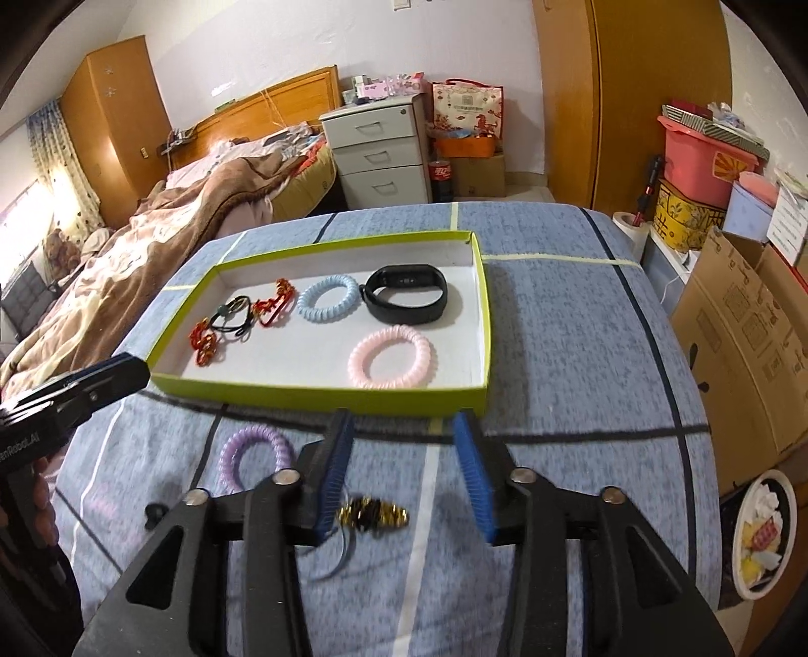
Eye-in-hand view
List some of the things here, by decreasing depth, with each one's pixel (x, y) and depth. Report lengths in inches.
1. cardboard box: [471, 177], 53.6 in
2. gray drawer cabinet: [380, 148], 44.0 in
3. black cord bracelet: [224, 311], 10.5 in
4. red string bracelet: [286, 292], 10.4 in
5. light blue hair tie: [305, 308], 9.5 in
6. black fitness band: [399, 276], 9.4 in
7. red string bracelet: [202, 339], 9.3 in
8. cardboard box: [273, 370], 8.5 in
9. pink spiral hair tie: [418, 372], 7.4 in
10. purple spiral hair tie: [229, 461], 6.4 in
11. gold black hair clip: [363, 514], 5.2 in

